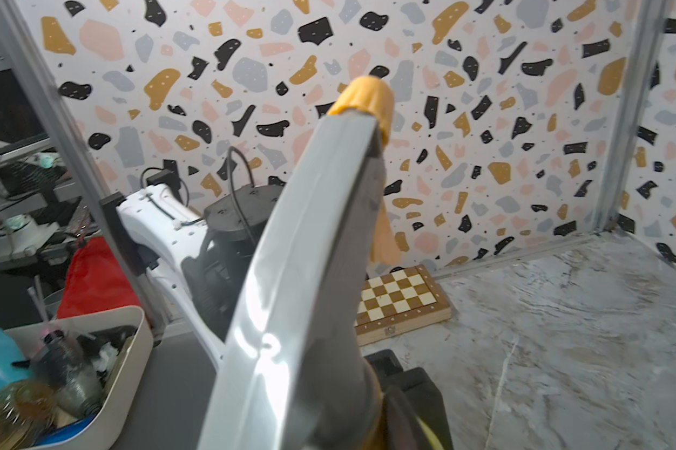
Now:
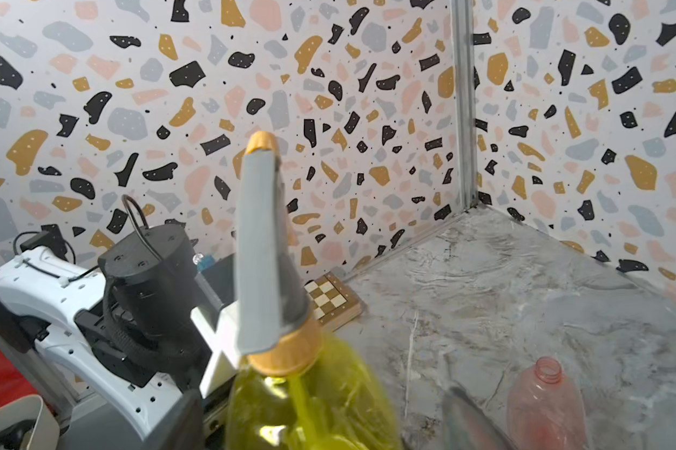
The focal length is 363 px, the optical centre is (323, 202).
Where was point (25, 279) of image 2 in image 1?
[146, 213]
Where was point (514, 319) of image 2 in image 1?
[645, 381]
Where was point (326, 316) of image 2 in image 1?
[411, 312]
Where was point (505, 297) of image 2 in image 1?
[636, 351]
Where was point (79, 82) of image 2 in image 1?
[214, 27]
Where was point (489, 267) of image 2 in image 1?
[620, 309]
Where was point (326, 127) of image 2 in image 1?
[451, 108]
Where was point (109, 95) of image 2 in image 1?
[239, 43]
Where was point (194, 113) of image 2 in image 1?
[315, 72]
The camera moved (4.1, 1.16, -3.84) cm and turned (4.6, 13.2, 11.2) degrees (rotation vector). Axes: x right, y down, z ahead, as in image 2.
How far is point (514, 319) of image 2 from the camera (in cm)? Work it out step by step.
In image 1: (645, 381)
Lens distortion: small, but non-square pixels can throw off triangulation
Depth: about 64.5 cm
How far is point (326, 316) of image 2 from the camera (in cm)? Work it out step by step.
In image 1: (411, 312)
Lens distortion: small, but non-square pixels can throw off triangulation
Depth: about 71.2 cm
